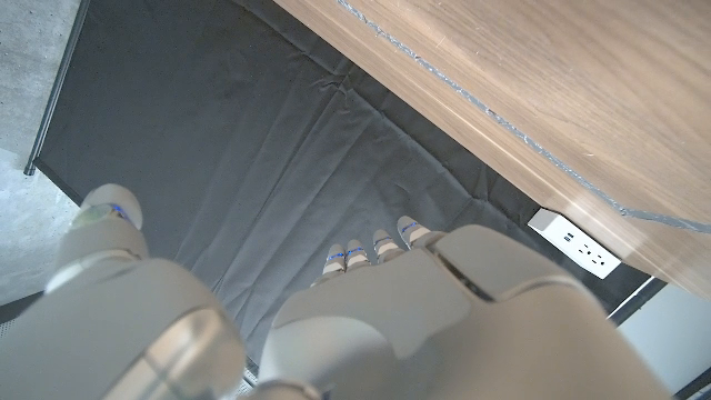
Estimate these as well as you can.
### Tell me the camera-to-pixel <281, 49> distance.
roughly 24.3 inches

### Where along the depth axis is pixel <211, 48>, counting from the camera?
roughly 25.8 inches

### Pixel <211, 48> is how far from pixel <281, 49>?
roughly 7.8 inches

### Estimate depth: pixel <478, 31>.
roughly 7.6 inches

